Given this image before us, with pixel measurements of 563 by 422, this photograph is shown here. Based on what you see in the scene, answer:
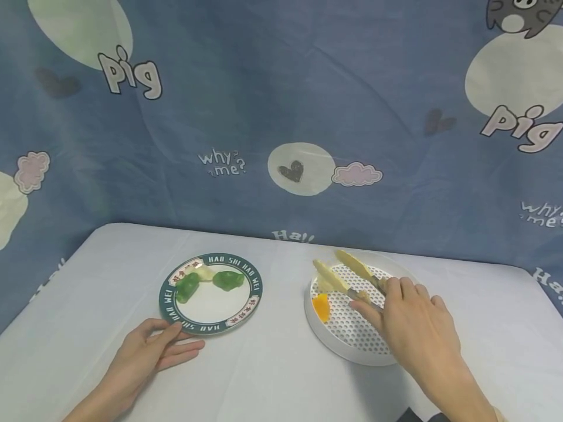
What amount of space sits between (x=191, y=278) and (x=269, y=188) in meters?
0.238

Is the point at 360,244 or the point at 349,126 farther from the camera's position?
the point at 360,244

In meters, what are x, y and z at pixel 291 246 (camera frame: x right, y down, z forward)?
(0.024, 0.092, 0.659)

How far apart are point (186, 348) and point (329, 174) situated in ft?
1.311

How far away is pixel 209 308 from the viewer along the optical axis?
1.662 ft

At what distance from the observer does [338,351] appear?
1.536ft

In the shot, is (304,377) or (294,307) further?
(294,307)

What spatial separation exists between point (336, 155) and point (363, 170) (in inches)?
2.45

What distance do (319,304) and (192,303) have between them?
0.743ft

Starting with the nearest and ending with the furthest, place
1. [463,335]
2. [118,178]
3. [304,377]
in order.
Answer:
[304,377]
[463,335]
[118,178]

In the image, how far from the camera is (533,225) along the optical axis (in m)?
0.510

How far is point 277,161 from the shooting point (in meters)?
0.518

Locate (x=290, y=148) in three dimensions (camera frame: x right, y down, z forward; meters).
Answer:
(0.017, -0.121, 0.491)

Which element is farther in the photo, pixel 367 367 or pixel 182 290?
pixel 182 290

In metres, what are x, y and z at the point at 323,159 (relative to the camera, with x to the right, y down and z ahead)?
(0.074, -0.102, 0.498)

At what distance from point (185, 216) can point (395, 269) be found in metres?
0.480

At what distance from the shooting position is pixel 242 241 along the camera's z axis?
663 millimetres

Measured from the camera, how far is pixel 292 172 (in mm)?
528

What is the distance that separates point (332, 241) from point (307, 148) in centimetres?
28.2

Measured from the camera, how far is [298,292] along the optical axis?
55.1 cm

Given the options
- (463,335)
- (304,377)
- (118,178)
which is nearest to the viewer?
(304,377)

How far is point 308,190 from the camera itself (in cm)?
55.6

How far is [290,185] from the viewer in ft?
1.820
